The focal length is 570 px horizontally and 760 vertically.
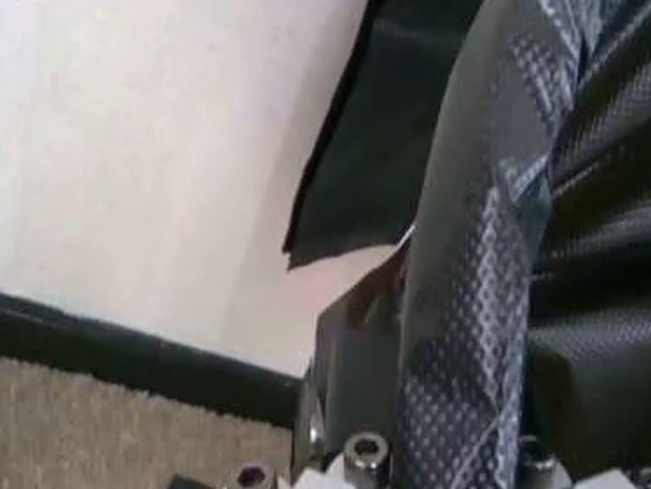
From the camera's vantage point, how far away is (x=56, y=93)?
312 millimetres

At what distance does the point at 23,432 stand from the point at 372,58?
326 millimetres

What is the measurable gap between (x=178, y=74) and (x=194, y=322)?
0.160 meters

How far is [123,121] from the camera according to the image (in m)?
0.326

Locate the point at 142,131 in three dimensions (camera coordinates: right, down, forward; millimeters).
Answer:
(-102, -46, 331)

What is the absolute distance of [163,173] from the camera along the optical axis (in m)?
0.349

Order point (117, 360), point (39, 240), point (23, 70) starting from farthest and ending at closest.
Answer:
point (117, 360) > point (39, 240) > point (23, 70)

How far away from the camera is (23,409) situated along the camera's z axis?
41.3 cm

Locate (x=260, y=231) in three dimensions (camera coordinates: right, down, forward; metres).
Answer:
(-0.042, -0.005, 0.383)

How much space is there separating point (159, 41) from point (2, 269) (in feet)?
0.584

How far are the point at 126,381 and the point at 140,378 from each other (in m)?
0.011

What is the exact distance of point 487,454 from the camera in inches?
3.18

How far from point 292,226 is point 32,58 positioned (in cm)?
14.3

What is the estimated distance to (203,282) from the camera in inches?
15.87

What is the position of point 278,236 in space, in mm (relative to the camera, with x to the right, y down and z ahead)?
(-30, -3, 387)

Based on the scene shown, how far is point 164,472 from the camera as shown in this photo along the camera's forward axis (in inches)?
17.21

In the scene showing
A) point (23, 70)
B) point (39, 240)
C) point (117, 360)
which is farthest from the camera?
point (117, 360)

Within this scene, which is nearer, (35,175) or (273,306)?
(35,175)

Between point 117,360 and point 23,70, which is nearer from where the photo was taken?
point 23,70

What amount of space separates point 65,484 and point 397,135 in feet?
0.986

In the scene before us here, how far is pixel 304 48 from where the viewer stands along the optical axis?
310mm

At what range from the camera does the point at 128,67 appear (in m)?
0.307
